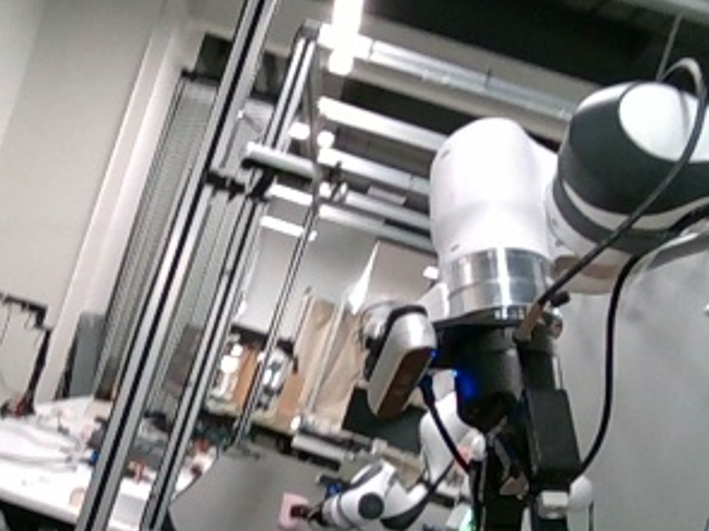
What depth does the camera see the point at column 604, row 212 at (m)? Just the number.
0.7
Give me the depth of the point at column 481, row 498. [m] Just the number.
0.7
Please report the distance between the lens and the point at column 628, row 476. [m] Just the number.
2.7
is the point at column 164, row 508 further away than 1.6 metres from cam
yes
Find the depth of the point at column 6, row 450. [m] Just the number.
2.4
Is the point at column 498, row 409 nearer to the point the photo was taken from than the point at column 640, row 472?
yes
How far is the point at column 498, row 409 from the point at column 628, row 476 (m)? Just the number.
2.2
